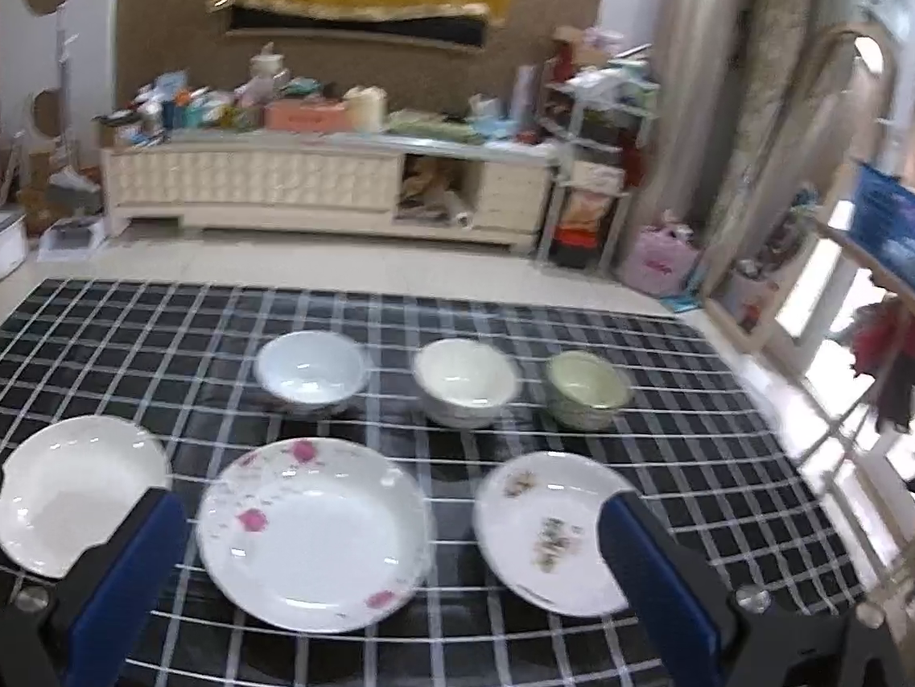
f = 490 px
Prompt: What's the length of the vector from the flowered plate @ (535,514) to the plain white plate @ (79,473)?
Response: 44.3 cm.

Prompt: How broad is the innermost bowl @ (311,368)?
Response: 8.4 cm.

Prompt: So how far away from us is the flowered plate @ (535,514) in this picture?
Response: 43.8 cm.

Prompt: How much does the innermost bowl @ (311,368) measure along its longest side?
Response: 12.0 cm.

